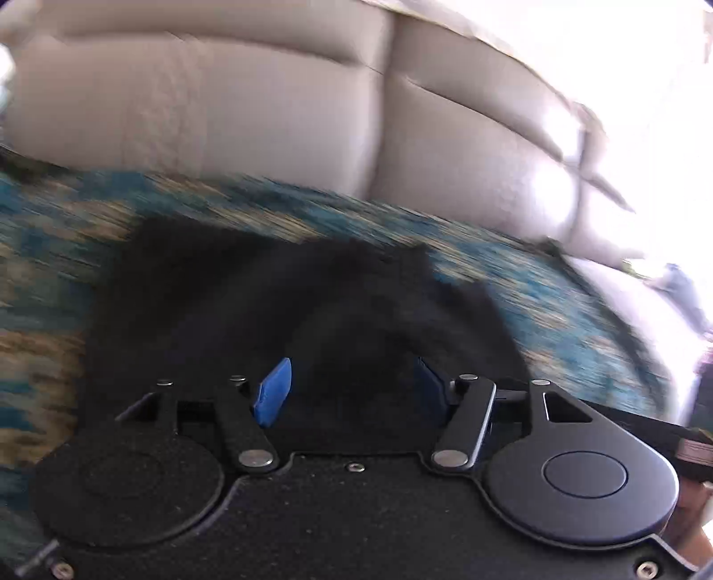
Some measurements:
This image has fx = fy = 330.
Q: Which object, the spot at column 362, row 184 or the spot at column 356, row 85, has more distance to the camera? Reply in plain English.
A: The spot at column 362, row 184 is more distant.
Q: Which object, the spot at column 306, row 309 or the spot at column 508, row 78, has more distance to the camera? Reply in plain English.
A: The spot at column 508, row 78 is more distant.
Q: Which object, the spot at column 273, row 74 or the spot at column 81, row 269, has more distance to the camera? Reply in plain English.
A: The spot at column 273, row 74 is more distant.
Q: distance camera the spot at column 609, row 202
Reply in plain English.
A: Looks like 93.9 cm.
